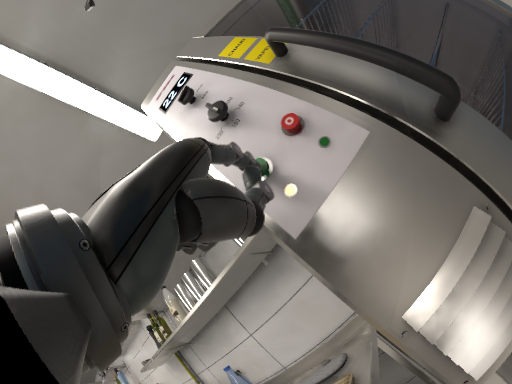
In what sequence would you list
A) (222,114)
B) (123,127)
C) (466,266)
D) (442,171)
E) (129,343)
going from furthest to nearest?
(129,343)
(123,127)
(222,114)
(442,171)
(466,266)

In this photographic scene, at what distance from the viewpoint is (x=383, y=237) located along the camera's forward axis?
0.553 feet

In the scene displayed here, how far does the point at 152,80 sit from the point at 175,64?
802 mm

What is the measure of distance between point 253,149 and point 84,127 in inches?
51.29

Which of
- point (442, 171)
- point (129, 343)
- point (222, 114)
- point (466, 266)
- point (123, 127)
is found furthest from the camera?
point (129, 343)

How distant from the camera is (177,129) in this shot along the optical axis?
37.4 centimetres

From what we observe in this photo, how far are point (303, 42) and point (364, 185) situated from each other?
20.2 centimetres

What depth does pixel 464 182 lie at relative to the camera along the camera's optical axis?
5.05 inches

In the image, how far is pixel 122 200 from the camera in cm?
6.2

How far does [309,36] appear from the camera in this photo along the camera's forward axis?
0.645 feet

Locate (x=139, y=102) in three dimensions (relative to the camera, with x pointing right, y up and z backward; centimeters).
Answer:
(-78.2, 60.1, -108.5)

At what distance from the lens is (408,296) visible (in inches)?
5.49

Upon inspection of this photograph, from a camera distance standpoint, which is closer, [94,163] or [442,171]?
[442,171]

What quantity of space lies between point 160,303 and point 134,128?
132.7 cm

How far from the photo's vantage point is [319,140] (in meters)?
0.222

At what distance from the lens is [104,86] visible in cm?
84.9

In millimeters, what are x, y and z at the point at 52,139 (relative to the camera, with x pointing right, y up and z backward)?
(-1273, 328, -745)

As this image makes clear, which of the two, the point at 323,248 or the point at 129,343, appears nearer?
the point at 323,248

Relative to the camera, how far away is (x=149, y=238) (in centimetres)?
6.2

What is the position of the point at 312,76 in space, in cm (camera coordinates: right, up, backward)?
(8.2, 16.7, -24.6)

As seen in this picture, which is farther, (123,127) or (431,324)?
(123,127)

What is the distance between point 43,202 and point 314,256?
5.650ft

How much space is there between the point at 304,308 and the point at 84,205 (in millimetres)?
1677
